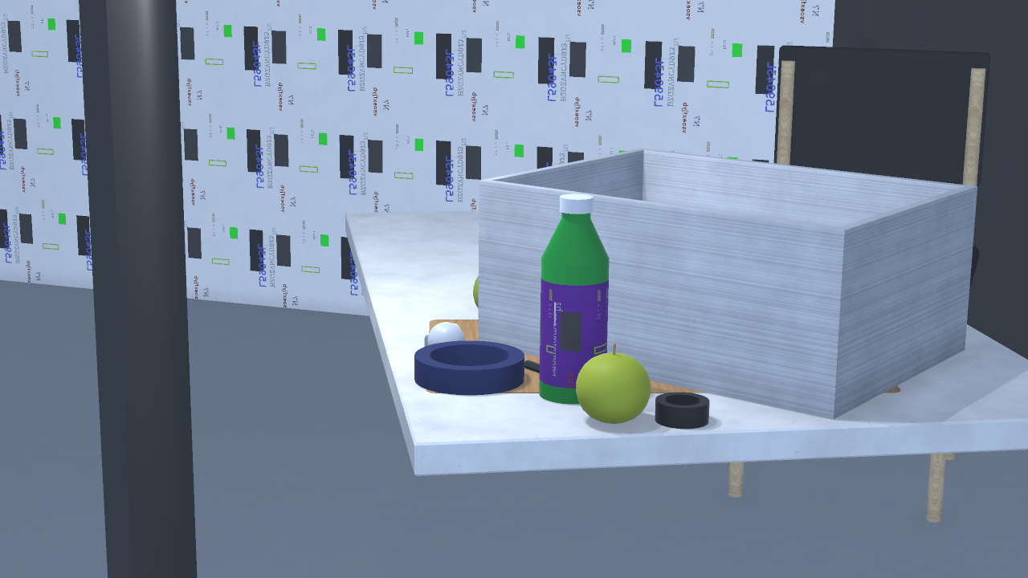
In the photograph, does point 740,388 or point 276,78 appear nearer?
point 740,388

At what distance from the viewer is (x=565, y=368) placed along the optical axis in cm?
144.5

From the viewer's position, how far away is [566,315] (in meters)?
1.434

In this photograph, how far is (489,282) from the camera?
1628mm

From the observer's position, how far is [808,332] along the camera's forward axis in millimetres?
1417

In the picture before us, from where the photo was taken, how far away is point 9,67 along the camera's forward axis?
474.1 centimetres

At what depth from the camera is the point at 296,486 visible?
3.181 meters

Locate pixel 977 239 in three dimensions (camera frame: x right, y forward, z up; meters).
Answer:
(0.994, 3.442, 0.106)

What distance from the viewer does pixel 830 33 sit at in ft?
12.949

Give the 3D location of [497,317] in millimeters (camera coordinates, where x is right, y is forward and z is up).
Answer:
(-17, 1629, -29)

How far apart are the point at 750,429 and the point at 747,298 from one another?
128 millimetres

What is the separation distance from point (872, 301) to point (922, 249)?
11.0 cm

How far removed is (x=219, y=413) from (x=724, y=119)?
57.61 inches

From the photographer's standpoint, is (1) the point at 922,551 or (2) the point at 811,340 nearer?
(2) the point at 811,340

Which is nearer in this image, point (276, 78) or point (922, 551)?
point (922, 551)

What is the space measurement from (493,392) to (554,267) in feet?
0.450

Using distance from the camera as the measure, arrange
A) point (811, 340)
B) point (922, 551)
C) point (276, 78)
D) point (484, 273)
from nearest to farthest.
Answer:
point (811, 340), point (484, 273), point (922, 551), point (276, 78)

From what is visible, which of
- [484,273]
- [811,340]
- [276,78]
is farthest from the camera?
[276,78]

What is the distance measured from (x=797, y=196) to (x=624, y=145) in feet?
8.104

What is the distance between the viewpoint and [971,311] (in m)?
3.478

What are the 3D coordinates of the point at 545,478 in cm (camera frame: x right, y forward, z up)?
(6.4, 324.6, -38.2)

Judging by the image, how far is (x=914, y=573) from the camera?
279.4cm

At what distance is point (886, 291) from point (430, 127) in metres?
2.965
